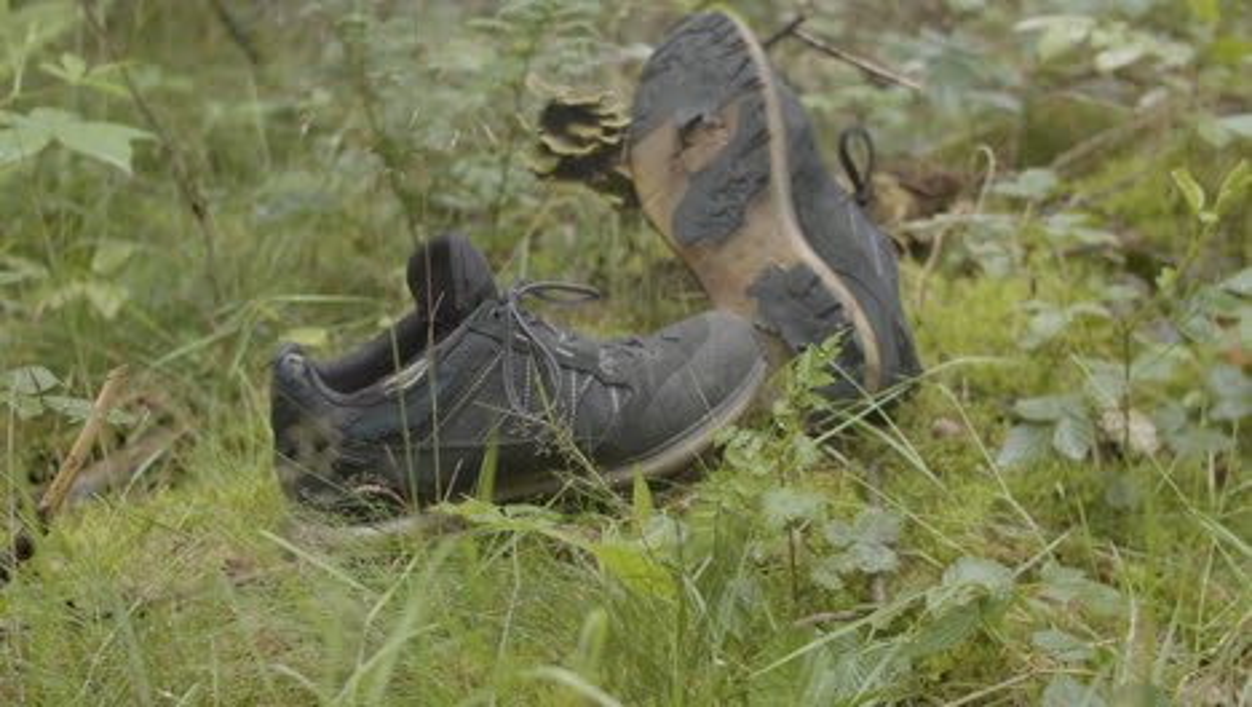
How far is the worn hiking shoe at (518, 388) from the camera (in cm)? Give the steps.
Edge pixels: (272, 375), (767, 351)
True size across the line of sight: about 25.6 cm
Apparent size = sqrt((767 - 272)^2 + (375 - 351)^2) = 496 px
Focal length: about 3380 px
Depth = focal length * true size / apparent size = 3380 * 25.6 / 496 = 174.5 cm
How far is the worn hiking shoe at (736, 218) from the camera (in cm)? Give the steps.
Edge pixels: (662, 41), (886, 390)
True size across the line of sight: about 23.5 cm
Apparent size = sqrt((886 - 662)^2 + (390 - 41)^2) = 415 px
Depth = focal length * true size / apparent size = 3380 * 23.5 / 415 = 191.4 cm
